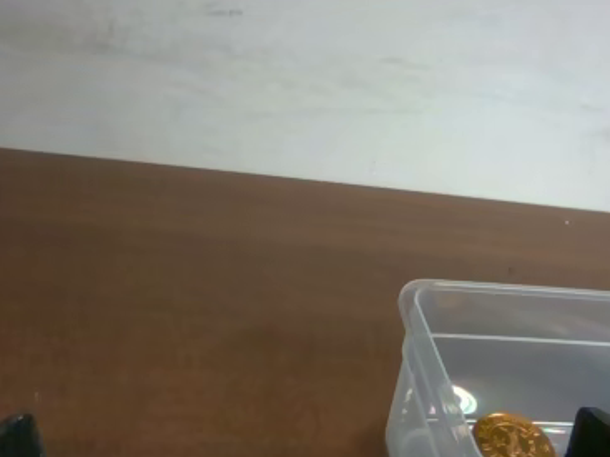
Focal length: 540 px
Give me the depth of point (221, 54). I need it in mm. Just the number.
565

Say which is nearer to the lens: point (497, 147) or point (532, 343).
point (532, 343)

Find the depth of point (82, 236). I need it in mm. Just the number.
456

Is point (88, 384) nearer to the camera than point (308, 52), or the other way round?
point (88, 384)

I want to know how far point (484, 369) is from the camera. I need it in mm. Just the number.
300

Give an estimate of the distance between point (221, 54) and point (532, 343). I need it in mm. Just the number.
421

